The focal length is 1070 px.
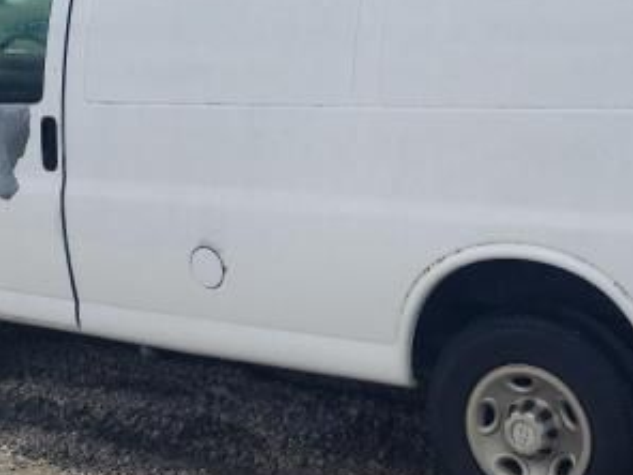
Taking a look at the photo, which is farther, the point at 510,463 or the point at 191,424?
the point at 191,424

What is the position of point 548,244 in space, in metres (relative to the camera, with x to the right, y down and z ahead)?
(0.75, 0.02, 3.42)

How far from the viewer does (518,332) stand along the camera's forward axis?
3544 mm

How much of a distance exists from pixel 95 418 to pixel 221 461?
0.86m

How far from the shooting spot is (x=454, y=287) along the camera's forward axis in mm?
3763

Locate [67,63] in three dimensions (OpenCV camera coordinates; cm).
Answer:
(-105, -74, 473)

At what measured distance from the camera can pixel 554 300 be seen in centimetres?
360

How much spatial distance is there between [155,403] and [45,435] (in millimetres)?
520

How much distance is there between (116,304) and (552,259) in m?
2.09

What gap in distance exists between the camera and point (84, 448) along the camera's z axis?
193 inches

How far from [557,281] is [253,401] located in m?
2.11

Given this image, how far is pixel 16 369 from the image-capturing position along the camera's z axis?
599cm

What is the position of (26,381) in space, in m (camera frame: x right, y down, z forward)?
(-1.50, 0.76, 5.76)

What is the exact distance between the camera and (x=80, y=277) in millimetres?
4806

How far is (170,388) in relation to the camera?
550cm

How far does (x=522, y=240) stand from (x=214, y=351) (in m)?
1.52

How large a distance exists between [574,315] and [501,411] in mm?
436

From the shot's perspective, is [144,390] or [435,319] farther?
[144,390]

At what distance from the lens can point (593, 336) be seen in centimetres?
347

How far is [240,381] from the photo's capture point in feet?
17.9
